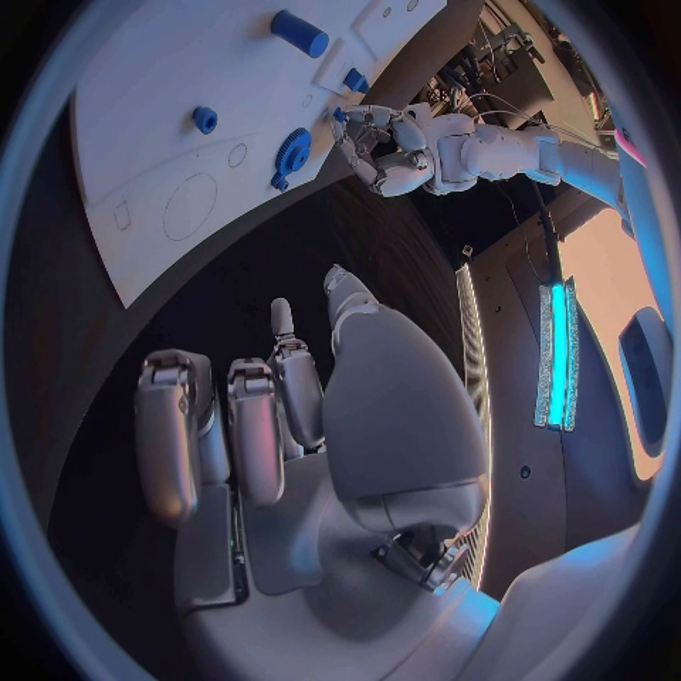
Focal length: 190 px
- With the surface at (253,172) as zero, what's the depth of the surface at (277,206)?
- 182 mm
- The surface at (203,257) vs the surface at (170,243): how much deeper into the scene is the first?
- 107 mm
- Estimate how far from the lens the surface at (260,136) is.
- 149 mm
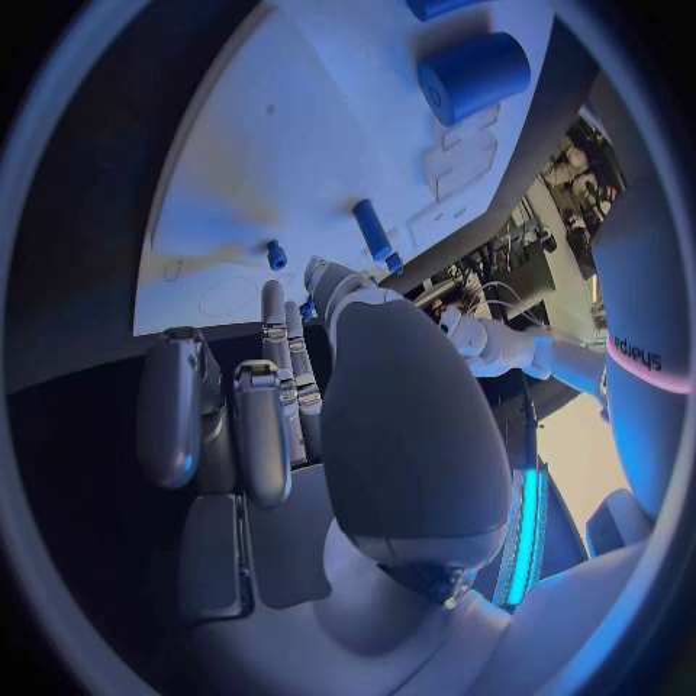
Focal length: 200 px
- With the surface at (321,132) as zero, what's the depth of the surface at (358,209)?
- 56 mm
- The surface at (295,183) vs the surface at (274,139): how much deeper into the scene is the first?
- 32 mm
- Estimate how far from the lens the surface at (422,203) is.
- 190 mm
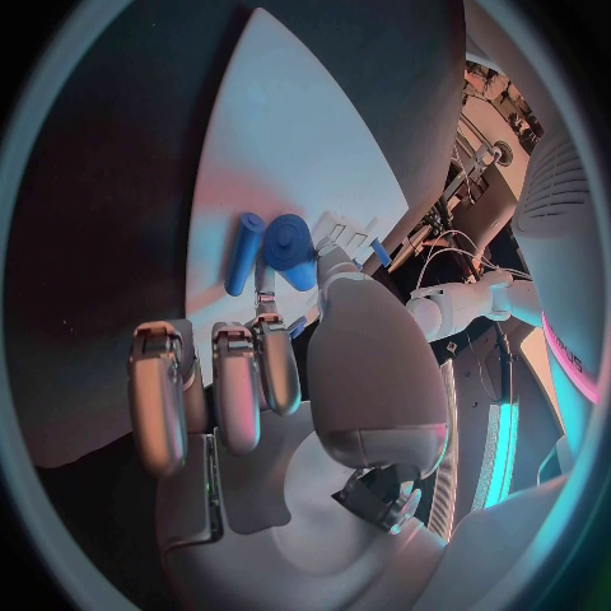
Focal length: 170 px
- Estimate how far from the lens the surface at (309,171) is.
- 95 mm
